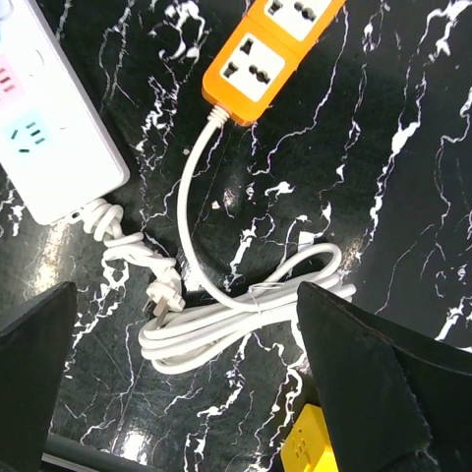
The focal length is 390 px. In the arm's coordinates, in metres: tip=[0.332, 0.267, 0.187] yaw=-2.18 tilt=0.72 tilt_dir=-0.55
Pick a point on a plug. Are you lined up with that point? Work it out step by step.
Plug: at (307, 447)
Spot straight below the gripper: (198, 232)
Offset right in the picture ≈ 0.089 m
Offset up in the picture ≈ -0.175 m
Picture right, in the arm's axes = (cos(yaw), sin(yaw)) = (cos(-2.18), sin(-2.18)) = (-0.572, -0.820)
Picture up, in the arm's axes = (-sin(yaw), cos(yaw)) = (0.820, -0.572)
Move = offset right × picture right + offset up × picture up = 0.089 × (-0.572, -0.820) + (-0.175) × (0.820, -0.572) = (-0.194, 0.027) m
New position = tip + move = (0.332, 0.267) + (-0.194, 0.027) = (0.138, 0.294) m
Distance to move = √((-0.194)² + 0.027²) = 0.196 m
Lined up (within 0.02 m)? 0.196 ≥ 0.02, so no
